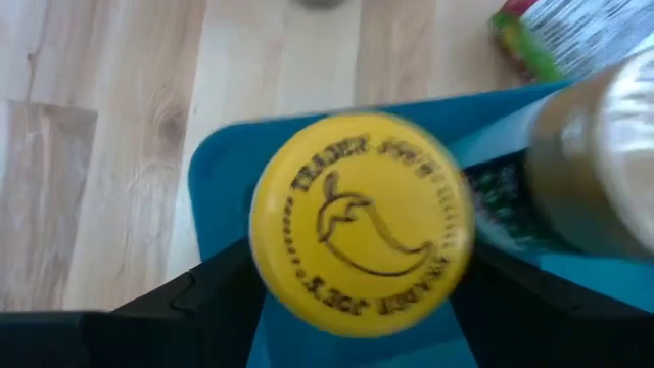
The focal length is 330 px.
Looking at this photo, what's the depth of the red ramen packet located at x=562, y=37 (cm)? 17.4 cm
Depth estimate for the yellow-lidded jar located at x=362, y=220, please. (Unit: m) 0.070 m
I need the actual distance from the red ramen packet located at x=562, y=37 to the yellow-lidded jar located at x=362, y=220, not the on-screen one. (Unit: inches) 7.0 in
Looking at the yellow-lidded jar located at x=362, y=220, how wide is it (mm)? 49 mm
